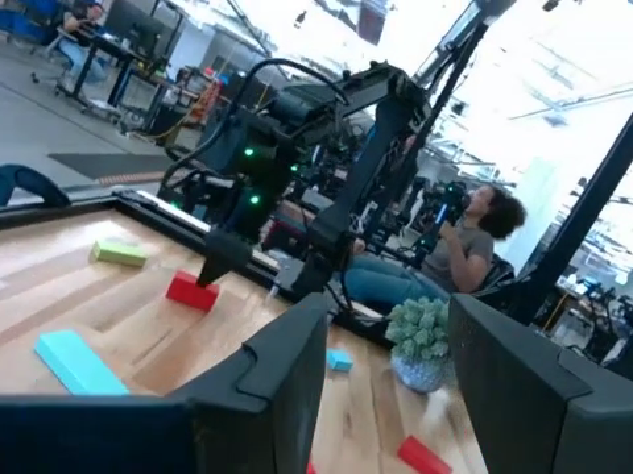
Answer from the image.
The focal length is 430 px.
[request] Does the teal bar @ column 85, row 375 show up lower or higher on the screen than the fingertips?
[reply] lower
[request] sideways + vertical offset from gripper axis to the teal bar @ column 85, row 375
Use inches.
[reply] left 8.9 inches / down 6.3 inches
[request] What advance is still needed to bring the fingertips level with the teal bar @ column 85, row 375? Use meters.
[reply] ~0.182 meters
